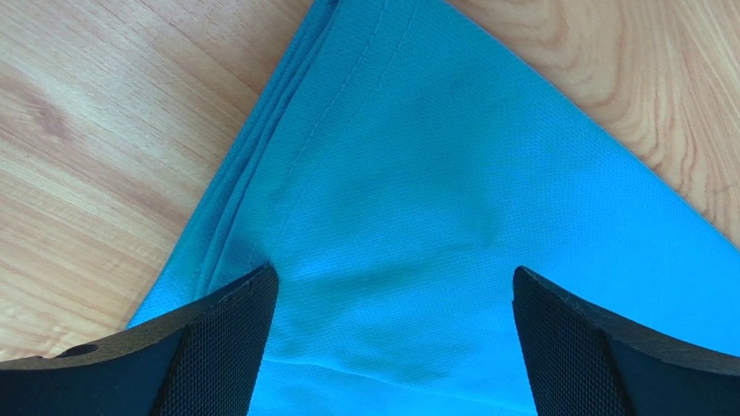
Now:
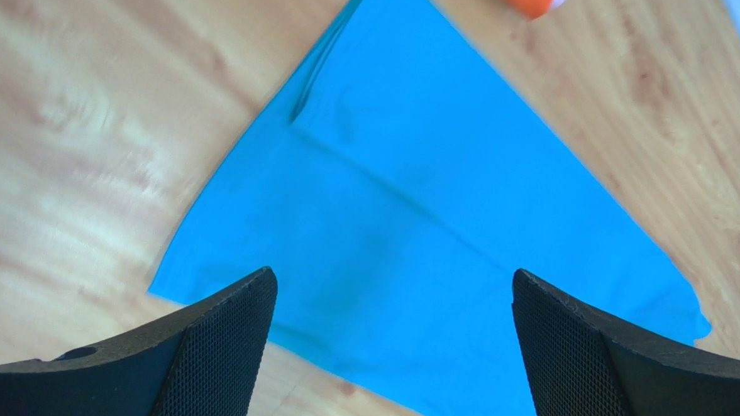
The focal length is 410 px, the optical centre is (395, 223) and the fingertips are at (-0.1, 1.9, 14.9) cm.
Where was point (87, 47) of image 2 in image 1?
out of view
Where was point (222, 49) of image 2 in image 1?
[49, 91]
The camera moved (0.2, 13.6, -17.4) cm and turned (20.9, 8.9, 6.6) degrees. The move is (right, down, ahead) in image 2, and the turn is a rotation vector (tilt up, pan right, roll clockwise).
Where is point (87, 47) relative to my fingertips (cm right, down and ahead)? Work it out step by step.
Same point in image 1: out of view, so can't triangulate
Depth by eye: about 24.3 cm
Right of the camera: about -18.5 cm
Down from the camera: about -10.6 cm
Offset = (right, down, depth) - fingertips = (-18.5, -10.6, 24.3) - (-0.1, 1.9, 14.9) = (-18.4, -12.5, 9.4) cm
Is that point where the fingertips would close? no
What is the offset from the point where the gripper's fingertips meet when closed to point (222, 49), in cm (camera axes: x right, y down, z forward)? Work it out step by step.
Same point in image 1: (49, 91)
Lens distortion: small
With the camera's turn undone = (49, 91) rotated by (-20.9, -8.9, -6.6) degrees = (-68, 285)
Disparity in x = -68 - 222 = -290 px
Pixels from centre = -68 - 395 = -463 px
Depth = (focal length * move right - pixels from centre * move ahead) / disparity = (410 * 0.2 - (-463) * (-17.4)) / (-290) = (82 - 8056.2) / (-290) = -7974.2 / (-290) = 27.5 cm
Right of the camera: about -11.7 cm
Down from the camera: about -11.8 cm
Offset = (right, down, depth) - fingertips = (-11.7, -11.8, 27.5) - (-0.1, 1.9, 14.9) = (-11.6, -13.7, 12.6) cm
Is that point where the fingertips would close? no
